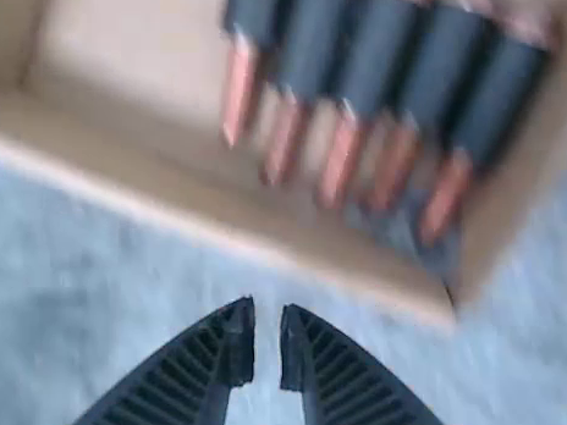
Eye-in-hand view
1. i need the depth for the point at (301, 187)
Around 199 millimetres.
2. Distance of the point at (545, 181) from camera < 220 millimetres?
Yes.
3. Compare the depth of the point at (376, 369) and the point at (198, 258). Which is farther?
The point at (198, 258).
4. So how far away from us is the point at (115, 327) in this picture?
Around 215 millimetres.
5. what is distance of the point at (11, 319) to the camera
Around 216 millimetres.
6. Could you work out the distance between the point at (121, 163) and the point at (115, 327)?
Around 69 millimetres.
